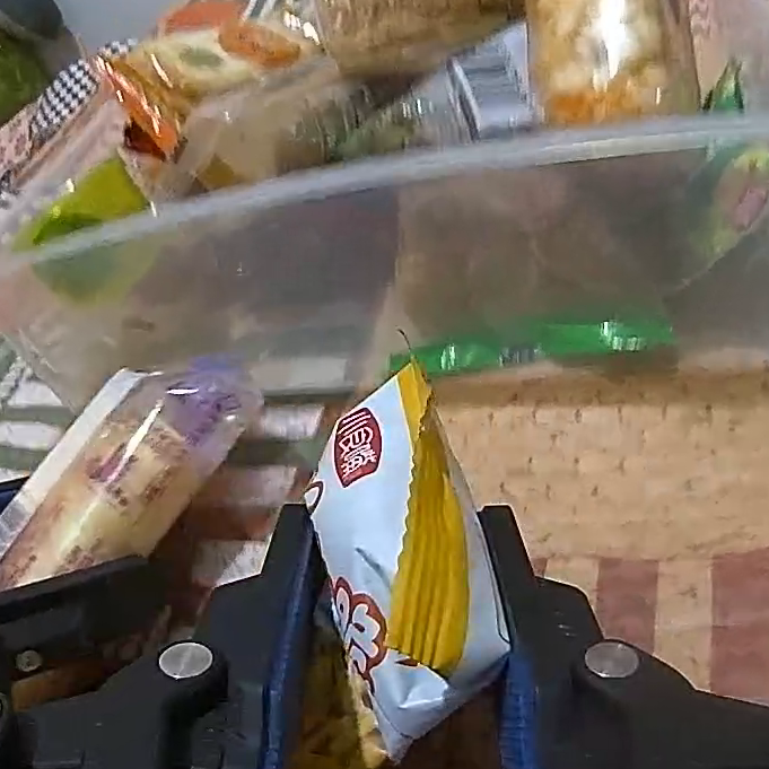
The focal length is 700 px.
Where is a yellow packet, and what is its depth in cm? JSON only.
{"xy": [411, 634], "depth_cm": 8.1}
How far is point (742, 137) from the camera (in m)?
0.111
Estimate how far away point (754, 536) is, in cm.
12.6
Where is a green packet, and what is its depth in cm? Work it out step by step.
Pixel: (531, 342)
Edges: (390, 362), (670, 326)
Size in pixels = √((670 - 390)² + (362 - 326)²) = 282 px
Real size ≈ 7.3 cm
Distance from the camera = focal length · real size / size in pixels = 700 · 7.3 / 282 = 18.1 cm
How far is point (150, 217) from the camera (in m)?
0.164
